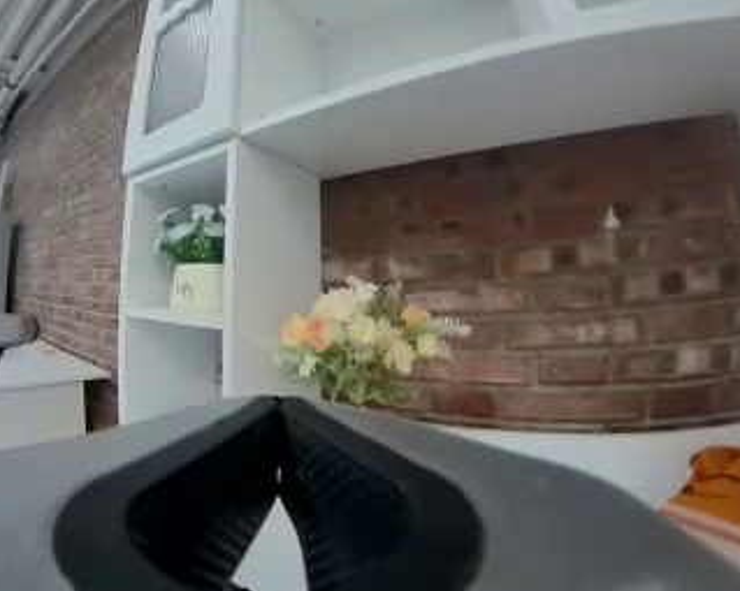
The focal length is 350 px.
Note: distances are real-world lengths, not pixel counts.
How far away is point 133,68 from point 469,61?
4.994 ft

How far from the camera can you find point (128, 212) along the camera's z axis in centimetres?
52.3

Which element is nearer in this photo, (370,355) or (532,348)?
(370,355)

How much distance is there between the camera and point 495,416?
62.4 centimetres

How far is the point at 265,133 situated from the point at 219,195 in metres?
0.255

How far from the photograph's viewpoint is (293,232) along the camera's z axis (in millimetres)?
536

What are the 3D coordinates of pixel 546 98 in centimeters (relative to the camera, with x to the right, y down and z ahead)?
(22.3, -22.2, 37.4)

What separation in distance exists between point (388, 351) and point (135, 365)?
0.457m

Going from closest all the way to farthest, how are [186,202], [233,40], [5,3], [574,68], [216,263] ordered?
[574,68], [233,40], [216,263], [186,202], [5,3]

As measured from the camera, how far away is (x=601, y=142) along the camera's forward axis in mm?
540

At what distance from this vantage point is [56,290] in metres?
1.263

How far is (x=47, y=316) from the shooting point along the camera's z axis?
1311mm

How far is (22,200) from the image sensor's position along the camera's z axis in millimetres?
1573

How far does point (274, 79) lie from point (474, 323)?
21.18 inches

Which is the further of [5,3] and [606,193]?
[5,3]

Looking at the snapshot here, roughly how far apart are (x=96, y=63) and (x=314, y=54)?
1640 millimetres

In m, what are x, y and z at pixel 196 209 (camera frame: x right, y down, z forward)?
(-0.271, -0.130, 0.491)

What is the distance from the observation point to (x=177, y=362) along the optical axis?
2.086 ft

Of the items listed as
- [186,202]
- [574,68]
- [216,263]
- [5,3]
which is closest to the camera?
[574,68]

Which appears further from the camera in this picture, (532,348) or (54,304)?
(54,304)

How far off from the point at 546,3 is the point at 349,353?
43.3cm

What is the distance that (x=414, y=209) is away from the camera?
26.17 inches

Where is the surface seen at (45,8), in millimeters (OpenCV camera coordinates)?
(-1986, -1780, 1112)
